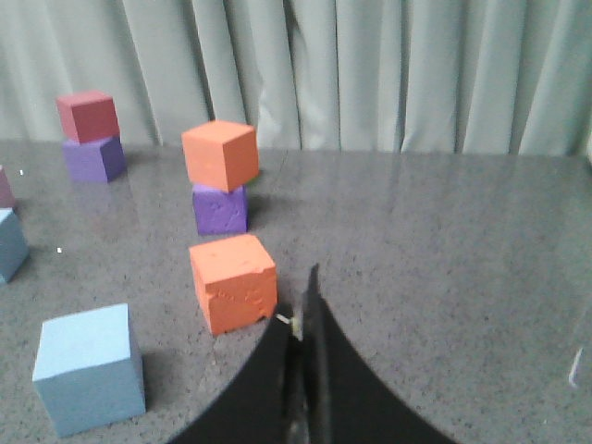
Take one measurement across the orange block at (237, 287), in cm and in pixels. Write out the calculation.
Real size ≈ 8.0 cm
Edges: (226, 239), (246, 324)
Size in the image = sqrt((246 - 226)^2 + (324 - 239)^2) = 87 px
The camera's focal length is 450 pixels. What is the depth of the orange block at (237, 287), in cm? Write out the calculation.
Depth = focal length * real size / size in the image = 450 * 8.0 / 87 = 41.4 cm
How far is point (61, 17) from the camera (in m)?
0.736
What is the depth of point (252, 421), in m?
0.067
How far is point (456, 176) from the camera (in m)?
0.685
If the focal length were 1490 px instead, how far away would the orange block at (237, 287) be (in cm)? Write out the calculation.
Depth = focal length * real size / size in the image = 1490 * 8.0 / 87 = 137.0 cm
